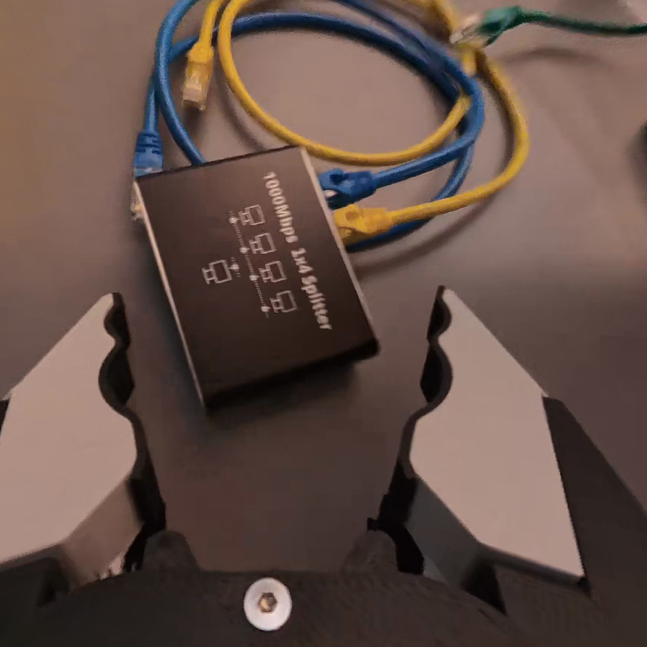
[request] Looking at this photo, what's the depth of pixel column 482, row 266? Give it in inches. Leave out the unit.
[reply] 7.7
[request] Checking: how far is pixel column 148, row 277 from my camera right now? Give it in inches. Leave out the unit.
[reply] 6.2
[request] At what distance from the camera does pixel column 188, row 533 appear? Give it in inches. Leave out the unit.
[reply] 5.1
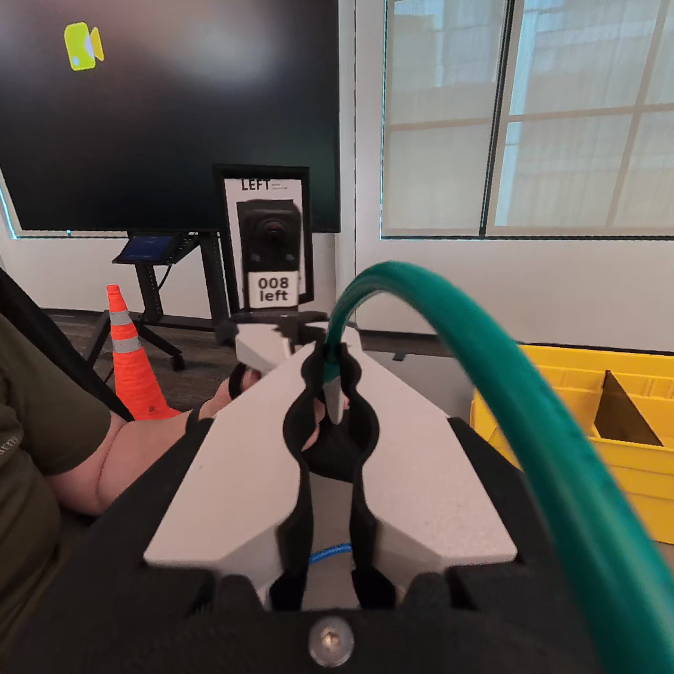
[request] Looking at this photo, what's the depth of pixel column 577, row 290? Give it in inches. Leave out the unit.
[reply] 101.9
[request] Checking: how far is pixel column 575, row 157 from my camera right now? Give it in inches. Leave out the unit.
[reply] 97.2
[request] At what distance from the camera does pixel column 622, row 481 appear? Give it in inches. Leave out the unit.
[reply] 11.8
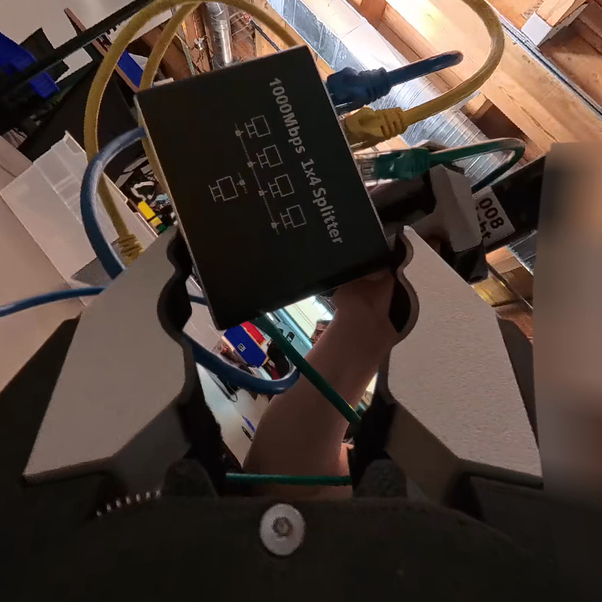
[request] Looking at this photo, what's the depth of pixel column 33, row 46? Give it in inches. Leave out the unit.
[reply] 112.8
[request] Checking: how far is pixel column 109, row 434 from my camera right now? Give it in inches. Leave out the unit.
[reply] 2.7
[request] At what distance from the camera does pixel column 438, row 218 appear? Give it in inches. Leave out the unit.
[reply] 7.3
